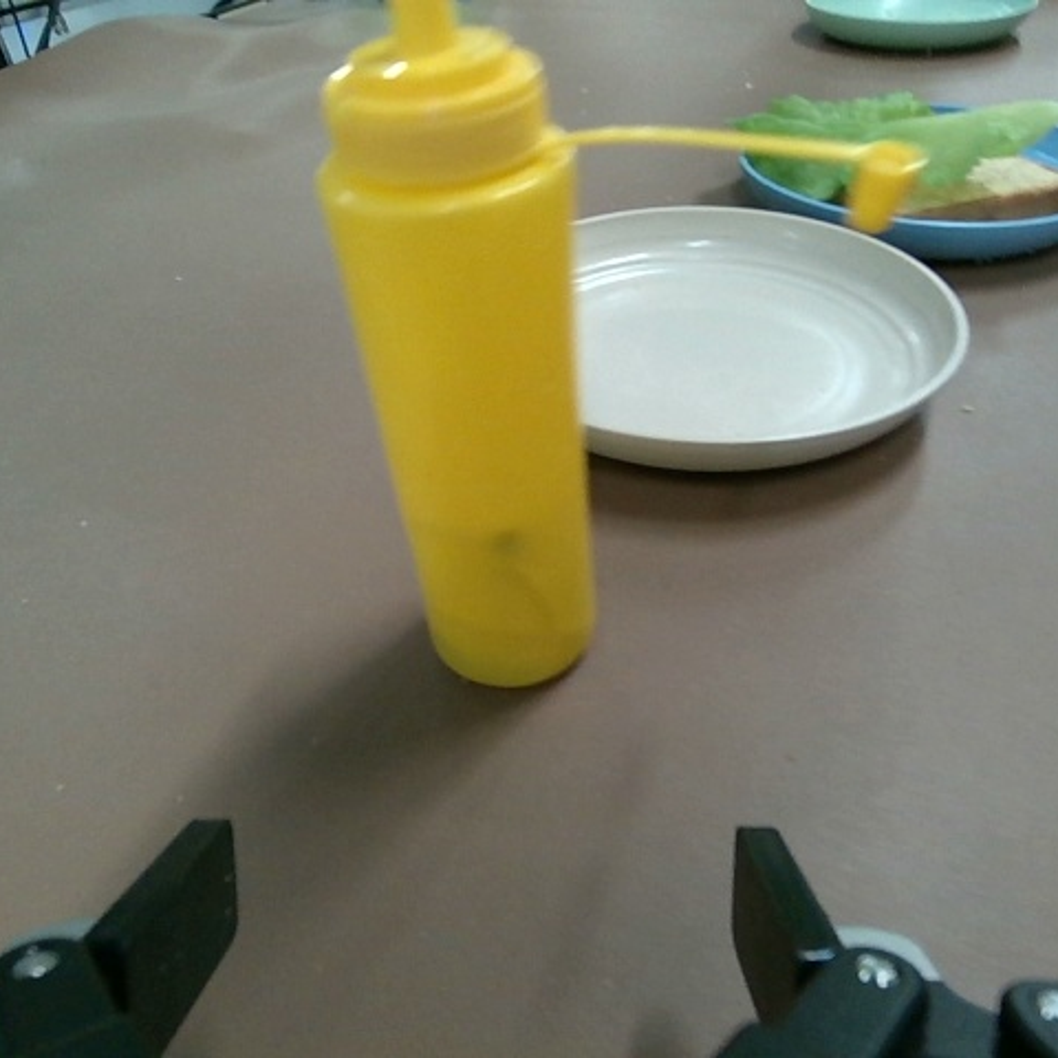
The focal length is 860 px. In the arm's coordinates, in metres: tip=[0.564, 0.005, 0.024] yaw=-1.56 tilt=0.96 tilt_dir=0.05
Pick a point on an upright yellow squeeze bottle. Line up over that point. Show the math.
Upright yellow squeeze bottle: at (459, 364)
Spot straight below the gripper: (506, 911)
Error right in the image ≈ -0.001 m
Error up in the image ≈ 0.066 m
Image right, in the arm's axes = (cos(yaw), sin(yaw)) = (cos(-1.56), sin(-1.56)) = (0.011, -1.000)
Image up, in the arm's axes = (-sin(yaw), cos(yaw)) = (1.000, 0.011)
Move = error right * image right + error up * image up = -0.001 * (0.011, -1.000) + 0.066 * (1.000, 0.011) = (0.066, 0.002) m
Goal = tip + move = (0.564, 0.005) + (0.066, 0.002) = (0.630, 0.007) m
Length of the move = sqrt(0.066^2 + 0.002^2) = 0.066 m
Lined up before moving (within 0.02 m)? 0.066 >= 0.02, so no
